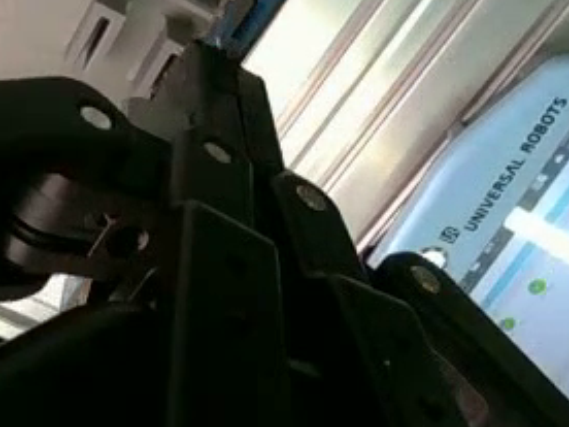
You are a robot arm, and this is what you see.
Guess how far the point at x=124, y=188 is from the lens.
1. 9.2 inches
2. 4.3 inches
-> 2
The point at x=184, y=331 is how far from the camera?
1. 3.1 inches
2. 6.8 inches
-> 1
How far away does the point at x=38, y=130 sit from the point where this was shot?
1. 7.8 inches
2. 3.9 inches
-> 2
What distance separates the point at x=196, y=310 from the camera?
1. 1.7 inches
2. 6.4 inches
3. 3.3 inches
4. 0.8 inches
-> 3
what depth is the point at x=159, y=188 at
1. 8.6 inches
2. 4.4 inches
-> 2
